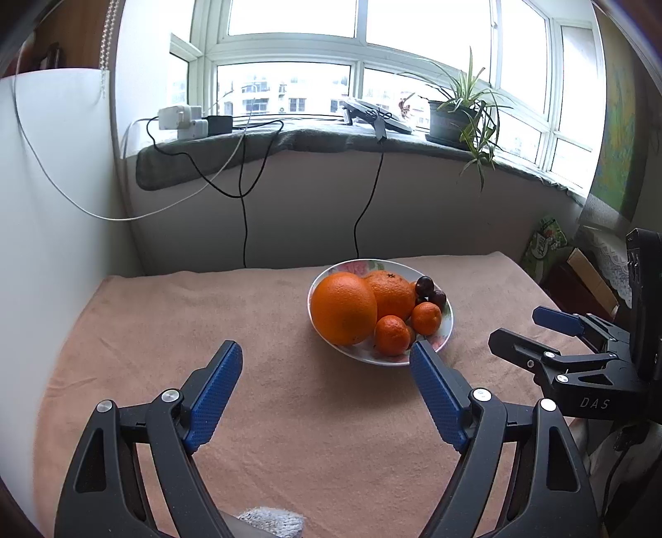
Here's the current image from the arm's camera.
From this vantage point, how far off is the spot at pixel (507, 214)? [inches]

24.1

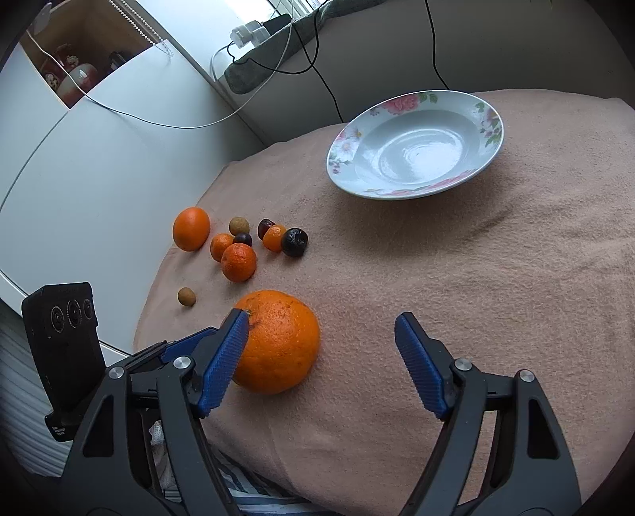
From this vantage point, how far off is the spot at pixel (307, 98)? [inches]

18.0

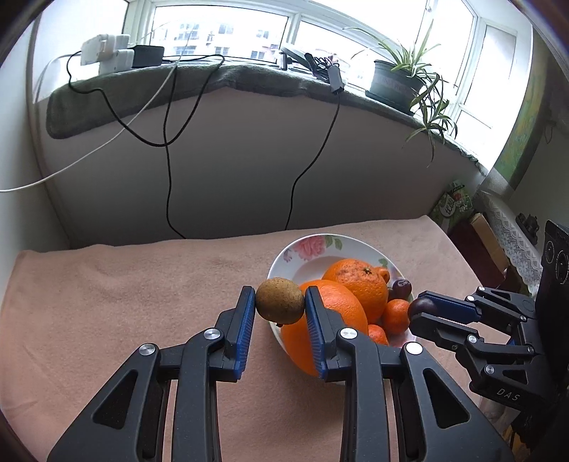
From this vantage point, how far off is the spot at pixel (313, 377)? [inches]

6.8

